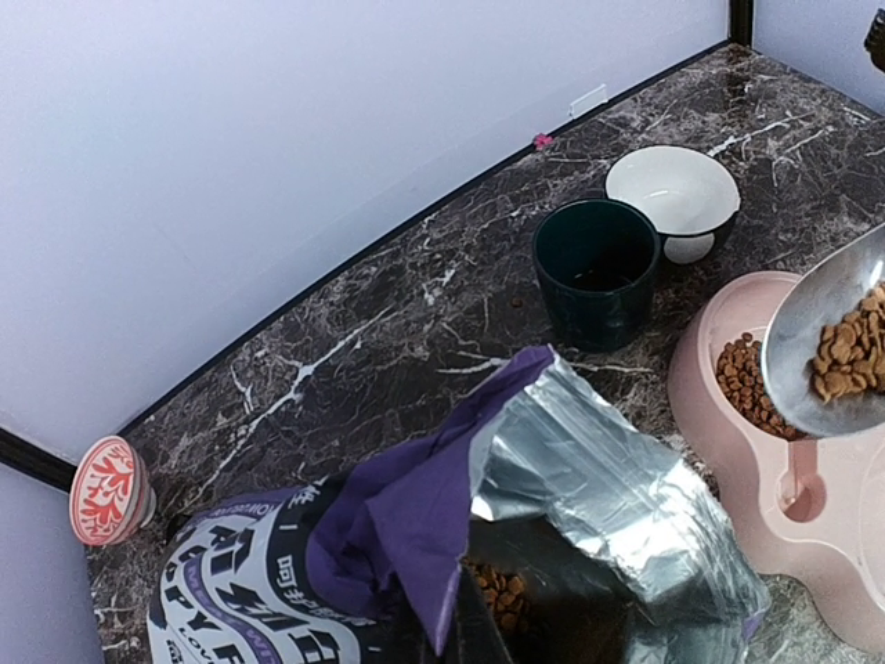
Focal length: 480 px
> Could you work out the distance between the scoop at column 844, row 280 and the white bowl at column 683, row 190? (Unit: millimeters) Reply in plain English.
The actual distance between the scoop at column 844, row 280 and the white bowl at column 683, row 190 is close to 285 millimeters.
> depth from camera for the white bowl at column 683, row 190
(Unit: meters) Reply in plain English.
Along the camera's viewing axis, the white bowl at column 683, row 190 is 0.365 meters out.
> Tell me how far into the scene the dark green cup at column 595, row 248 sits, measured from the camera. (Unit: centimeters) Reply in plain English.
The estimated depth of the dark green cup at column 595, row 248 from the camera is 35.1 centimeters.
